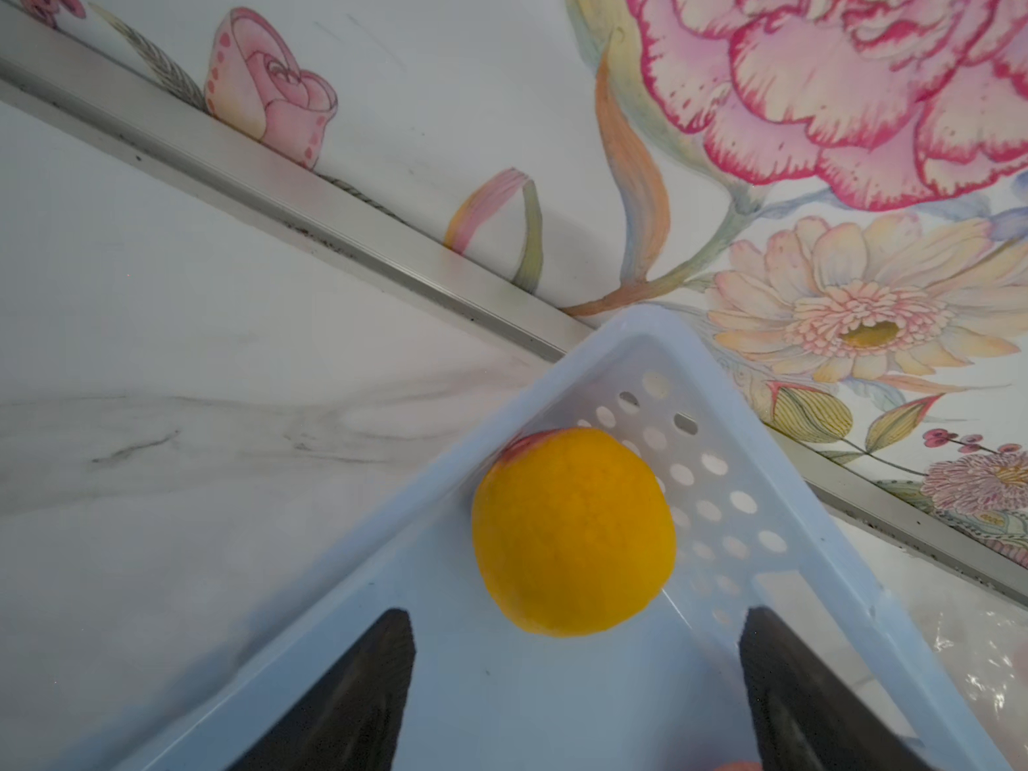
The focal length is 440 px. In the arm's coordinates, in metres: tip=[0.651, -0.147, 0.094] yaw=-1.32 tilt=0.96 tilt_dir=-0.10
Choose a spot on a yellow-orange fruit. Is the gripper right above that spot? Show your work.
Yellow-orange fruit: pixel (573, 529)
Where the gripper would land: (488, 617)
Offset right in the picture ~ 0.006 m
Offset up in the picture ~ 0.022 m
Picture right, in the arm's axes = (cos(yaw), sin(yaw)) = (cos(-1.32), sin(-1.32)) = (0.248, -0.969)
Picture up, in the arm's axes = (-sin(yaw), cos(yaw)) = (0.969, 0.248)
Move = offset right * picture right + offset up * picture up = 0.006 * (0.248, -0.969) + 0.022 * (0.969, 0.248) = (0.023, 0.000) m
New position = tip + move = (0.651, -0.147) + (0.023, 0.000) = (0.674, -0.147) m
Length of the move = sqrt(0.023**2 + 0.000**2) = 0.023 m
Lined up (within 0.02 m)? 0.023 >= 0.02, so no
